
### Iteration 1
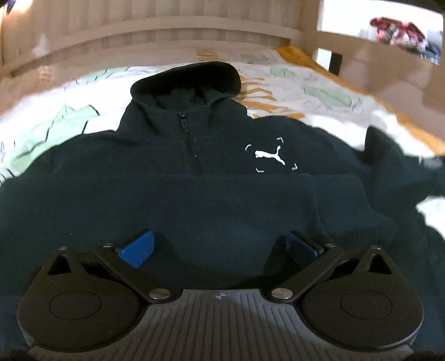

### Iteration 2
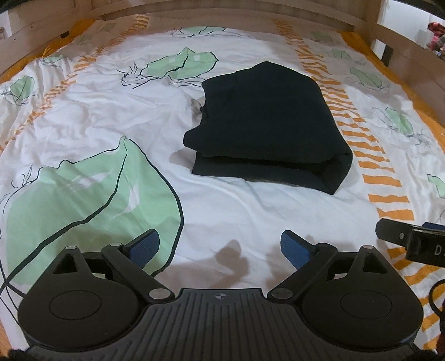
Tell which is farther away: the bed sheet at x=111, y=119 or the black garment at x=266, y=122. the bed sheet
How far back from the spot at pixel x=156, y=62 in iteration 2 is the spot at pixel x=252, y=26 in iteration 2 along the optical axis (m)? about 0.273 metres
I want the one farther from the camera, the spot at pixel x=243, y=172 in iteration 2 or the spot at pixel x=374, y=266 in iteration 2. the spot at pixel x=243, y=172 in iteration 2
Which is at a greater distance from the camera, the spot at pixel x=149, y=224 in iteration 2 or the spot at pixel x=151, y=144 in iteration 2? the spot at pixel x=151, y=144 in iteration 2
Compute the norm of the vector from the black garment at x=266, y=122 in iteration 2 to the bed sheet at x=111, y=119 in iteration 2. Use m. about 0.290 metres
